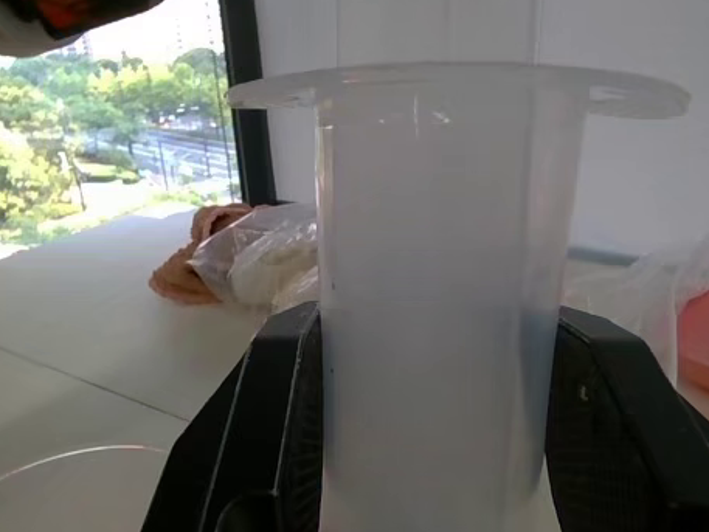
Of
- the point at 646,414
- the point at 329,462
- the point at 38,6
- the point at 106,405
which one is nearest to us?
the point at 646,414

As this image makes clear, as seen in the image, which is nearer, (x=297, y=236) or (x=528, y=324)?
(x=528, y=324)

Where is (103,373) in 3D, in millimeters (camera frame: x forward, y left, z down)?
(457, 192, 82)

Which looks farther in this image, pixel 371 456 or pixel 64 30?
pixel 64 30

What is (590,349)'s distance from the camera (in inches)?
2.95

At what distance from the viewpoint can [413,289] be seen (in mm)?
80

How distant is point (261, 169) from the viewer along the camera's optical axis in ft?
3.04

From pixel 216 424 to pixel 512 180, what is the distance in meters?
0.05

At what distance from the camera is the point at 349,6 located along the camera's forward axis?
8.1 centimetres

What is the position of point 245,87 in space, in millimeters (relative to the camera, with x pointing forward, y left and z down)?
(86, 15, -25)

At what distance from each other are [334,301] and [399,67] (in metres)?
0.03

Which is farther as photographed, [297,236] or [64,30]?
[297,236]

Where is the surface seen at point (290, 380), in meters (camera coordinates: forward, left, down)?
(0.075, 0.008, 0.014)

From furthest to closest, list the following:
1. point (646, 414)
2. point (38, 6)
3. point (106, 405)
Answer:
point (106, 405) → point (38, 6) → point (646, 414)

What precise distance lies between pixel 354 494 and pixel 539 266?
0.137 ft

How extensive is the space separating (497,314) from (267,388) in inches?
1.21

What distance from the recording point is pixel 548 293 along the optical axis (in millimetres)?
82

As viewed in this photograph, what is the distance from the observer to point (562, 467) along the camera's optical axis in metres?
0.08

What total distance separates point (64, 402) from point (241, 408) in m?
0.41

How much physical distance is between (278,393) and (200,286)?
1.640ft

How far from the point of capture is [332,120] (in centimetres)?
8.1

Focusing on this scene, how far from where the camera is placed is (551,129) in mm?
76

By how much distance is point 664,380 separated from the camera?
0.07 m
